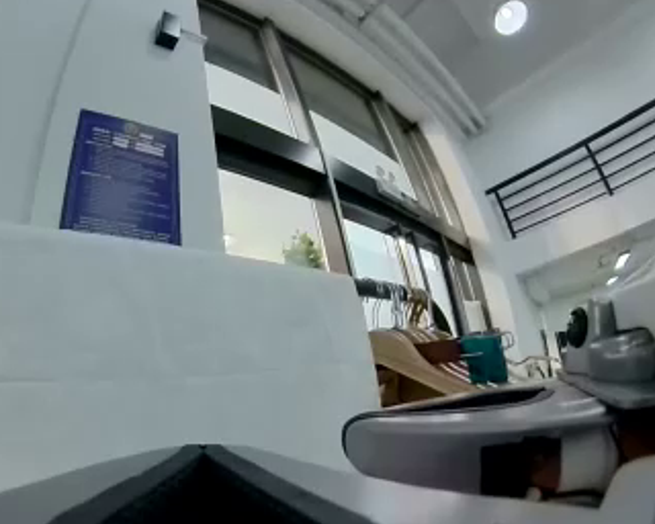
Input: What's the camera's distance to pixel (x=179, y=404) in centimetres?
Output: Looks like 18.5 cm.
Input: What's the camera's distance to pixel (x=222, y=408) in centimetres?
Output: Looks like 21.0 cm.
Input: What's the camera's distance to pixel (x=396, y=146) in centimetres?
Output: Looks like 357.6 cm.
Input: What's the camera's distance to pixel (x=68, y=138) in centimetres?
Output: Looks like 56.8 cm.
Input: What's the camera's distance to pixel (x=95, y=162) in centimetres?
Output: Looks like 60.0 cm.
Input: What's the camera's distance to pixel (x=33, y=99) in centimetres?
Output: Looks like 52.8 cm.
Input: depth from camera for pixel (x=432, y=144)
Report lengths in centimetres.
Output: I'd say 438.9 cm.
